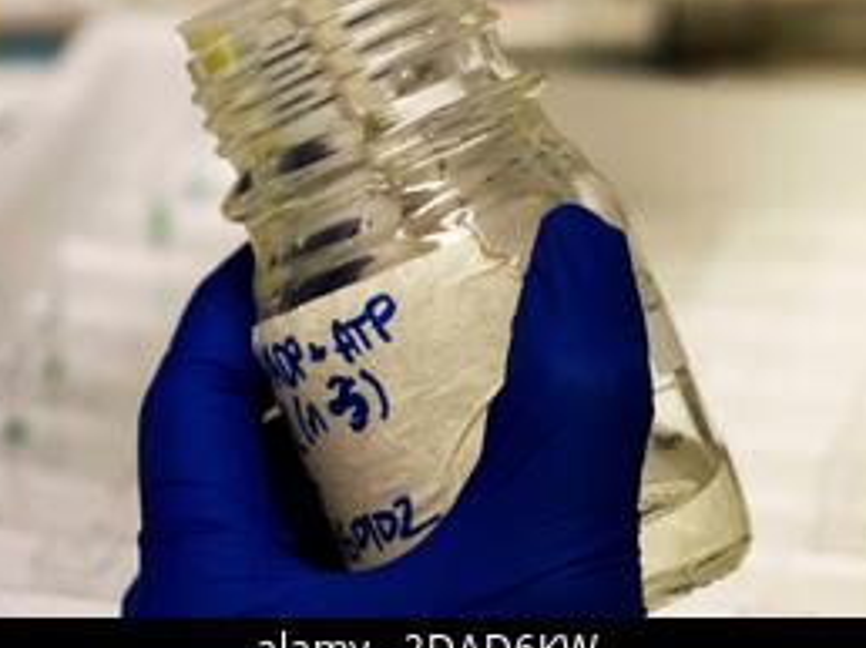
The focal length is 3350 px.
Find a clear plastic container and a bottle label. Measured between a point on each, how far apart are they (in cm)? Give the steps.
Clear plastic container: at (427, 219), depth: about 46.8 cm
Bottle label: at (394, 391), depth: about 45.8 cm
Offset across the image: about 2.3 cm
Depth offset = 46.8 - 45.8 = 1.0 cm
Total distance = sqrt(offset across the image^2 + depth offset^2) = sqrt(2.3^2 + 1.0^2) = 2.5 cm
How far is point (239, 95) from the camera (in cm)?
47.6
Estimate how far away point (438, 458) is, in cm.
46.1
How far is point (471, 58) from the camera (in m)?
0.483
